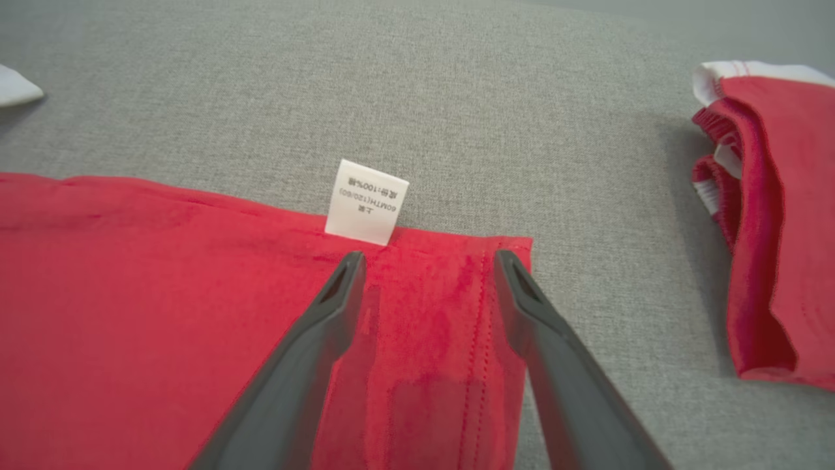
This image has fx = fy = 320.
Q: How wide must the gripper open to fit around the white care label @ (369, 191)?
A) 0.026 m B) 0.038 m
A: A
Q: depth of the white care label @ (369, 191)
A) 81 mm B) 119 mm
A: B
